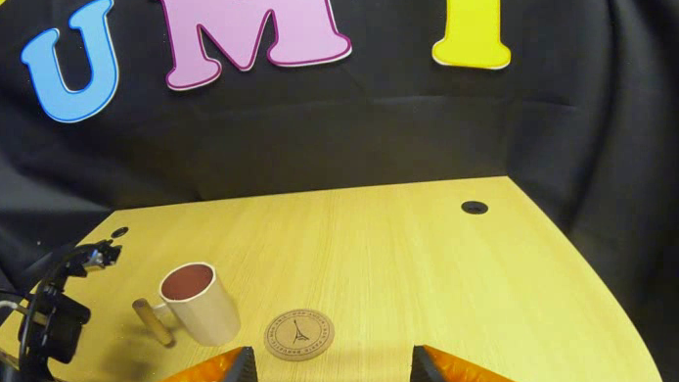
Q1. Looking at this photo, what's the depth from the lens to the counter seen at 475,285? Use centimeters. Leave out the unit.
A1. 38.0

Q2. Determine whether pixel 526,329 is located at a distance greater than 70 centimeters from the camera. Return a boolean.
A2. false

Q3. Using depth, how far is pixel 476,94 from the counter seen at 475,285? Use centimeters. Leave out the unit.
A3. 42.2

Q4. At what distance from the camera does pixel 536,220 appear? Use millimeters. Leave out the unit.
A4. 501

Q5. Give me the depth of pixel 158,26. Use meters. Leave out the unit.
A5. 0.470

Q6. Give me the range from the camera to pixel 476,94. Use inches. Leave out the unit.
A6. 22.4

